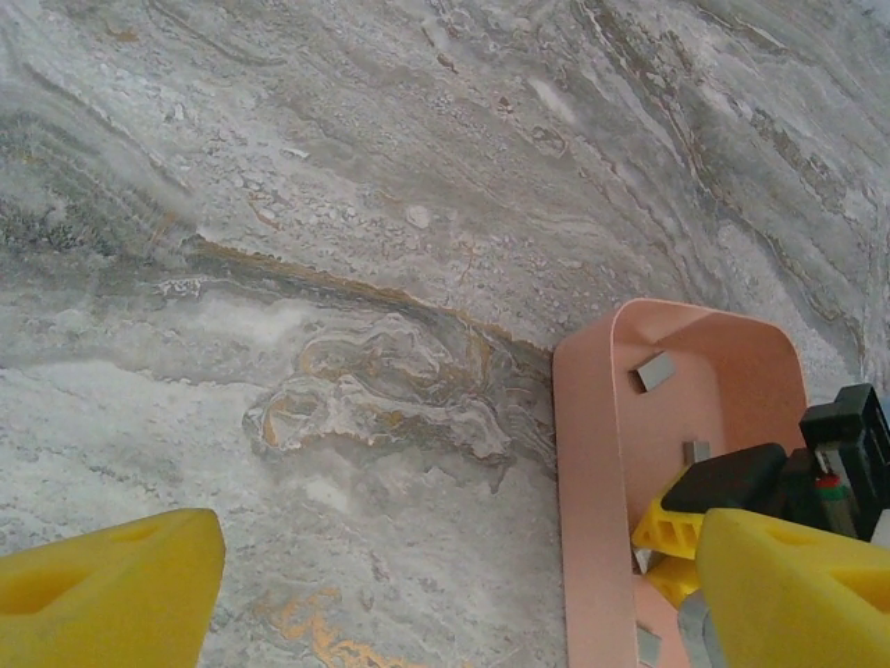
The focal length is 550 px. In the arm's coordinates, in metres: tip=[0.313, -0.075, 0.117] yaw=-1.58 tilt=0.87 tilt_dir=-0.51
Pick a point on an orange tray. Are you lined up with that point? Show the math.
Orange tray: at (733, 395)
Where the gripper would land if lowered vertically: (304, 519)
Error right in the image ≈ 0.223 m
Error up in the image ≈ 0.059 m
Image right, in the arm's axes = (cos(yaw), sin(yaw)) = (cos(-1.58), sin(-1.58)) = (-0.009, -1.000)
Image up, in the arm's axes = (-sin(yaw), cos(yaw)) = (1.000, -0.009)
Move = error right × image right + error up × image up = 0.223 × (-0.009, -1.000) + 0.059 × (1.000, -0.009) = (0.057, -0.224) m
Target = tip + move = (0.313, -0.075) + (0.057, -0.224) = (0.370, -0.299) m
Distance to move = √(0.057² + (-0.224)²) = 0.231 m
Lined up (within 0.02 m)? 0.231 ≥ 0.02, so no
